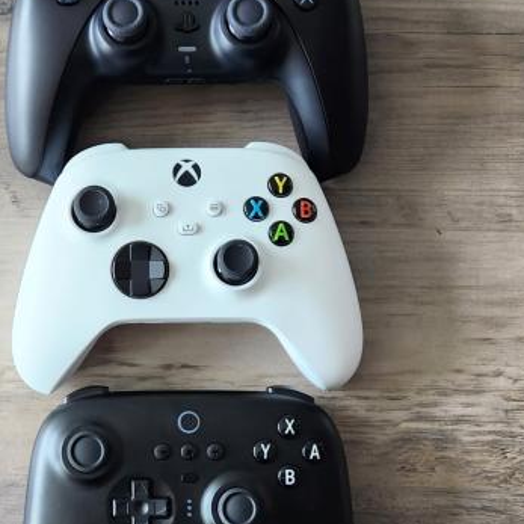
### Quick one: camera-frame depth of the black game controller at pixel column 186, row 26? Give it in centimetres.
It's about 69.1 cm away.

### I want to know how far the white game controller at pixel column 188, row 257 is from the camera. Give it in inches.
It's about 26.6 in away.

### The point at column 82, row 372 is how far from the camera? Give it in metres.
The point at column 82, row 372 sits about 0.705 m away.

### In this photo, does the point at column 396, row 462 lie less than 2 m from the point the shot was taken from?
Yep.

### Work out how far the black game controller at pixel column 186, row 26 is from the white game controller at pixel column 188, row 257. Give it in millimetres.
They're about 106 mm apart.

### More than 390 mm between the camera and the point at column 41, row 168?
Yep.

